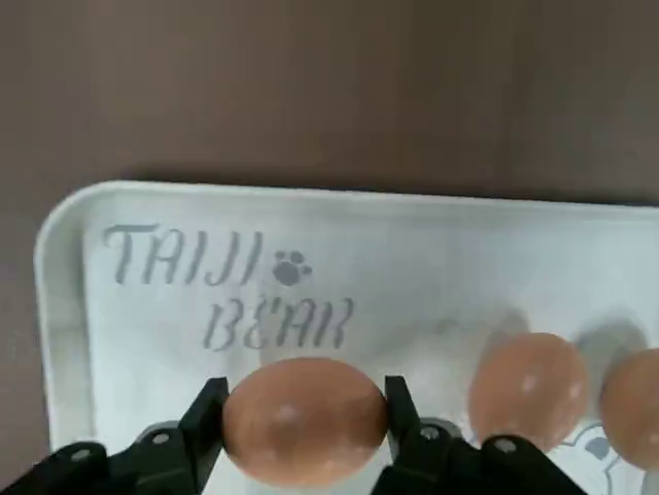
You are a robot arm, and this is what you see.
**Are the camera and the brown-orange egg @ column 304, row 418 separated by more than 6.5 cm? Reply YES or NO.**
YES

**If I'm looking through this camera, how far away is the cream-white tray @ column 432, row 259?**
18.1 cm

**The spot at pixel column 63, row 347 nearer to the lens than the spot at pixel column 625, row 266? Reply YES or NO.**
YES

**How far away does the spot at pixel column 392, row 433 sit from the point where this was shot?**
12.2 cm

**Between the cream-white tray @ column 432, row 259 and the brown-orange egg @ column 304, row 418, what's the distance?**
9.0 cm

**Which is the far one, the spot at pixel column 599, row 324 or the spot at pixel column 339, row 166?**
the spot at pixel column 599, row 324

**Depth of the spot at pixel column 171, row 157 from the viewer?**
15.8 cm

